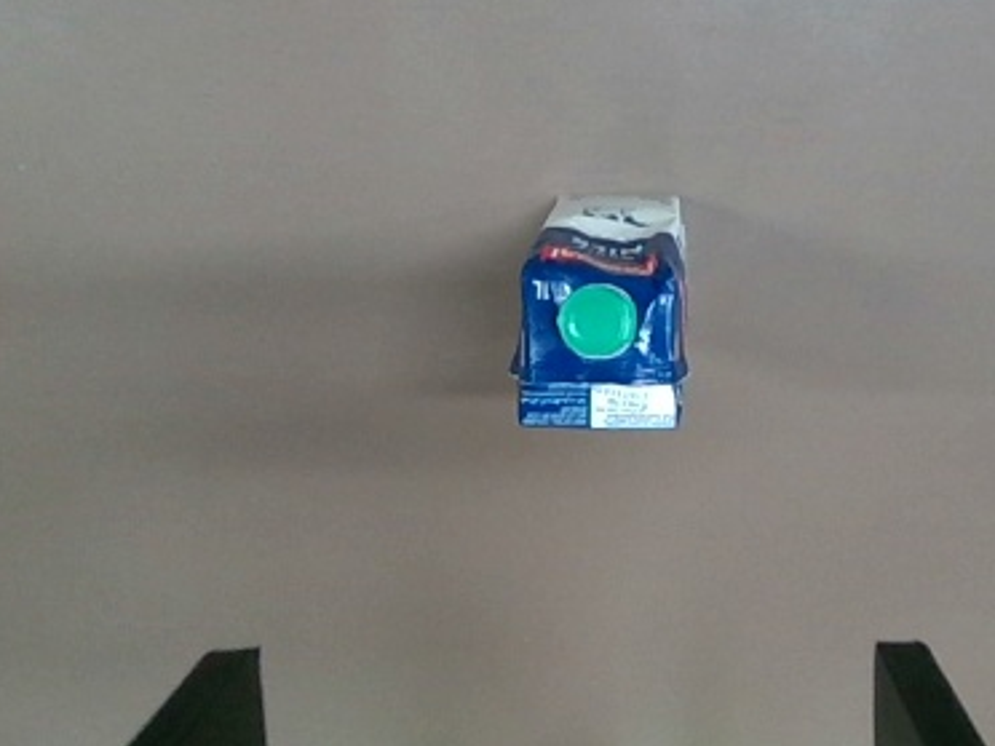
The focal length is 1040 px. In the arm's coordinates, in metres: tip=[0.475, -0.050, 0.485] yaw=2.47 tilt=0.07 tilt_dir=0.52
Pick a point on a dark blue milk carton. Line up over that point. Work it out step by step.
Dark blue milk carton: pixel (597, 362)
Where the gripper would land: (620, 315)
Offset right in the picture ≈ -0.010 m
Offset up in the picture ≈ -0.019 m
Picture right, in the arm's axes = (cos(yaw), sin(yaw)) = (cos(2.47), sin(2.47)) = (-0.783, 0.622)
Picture up, in the arm's axes = (-sin(yaw), cos(yaw)) = (-0.622, -0.783)
Move = offset right × picture right + offset up × picture up = -0.010 × (-0.783, 0.622) + (-0.019) × (-0.622, -0.783) = (0.020, 0.009) m
New position = tip + move = (0.475, -0.050) + (0.020, 0.009) = (0.495, -0.041) m
Distance to move = √(0.020² + 0.009²) = 0.022 m
Lined up already (within 0.02 m)? 0.022 ≥ 0.02, so no
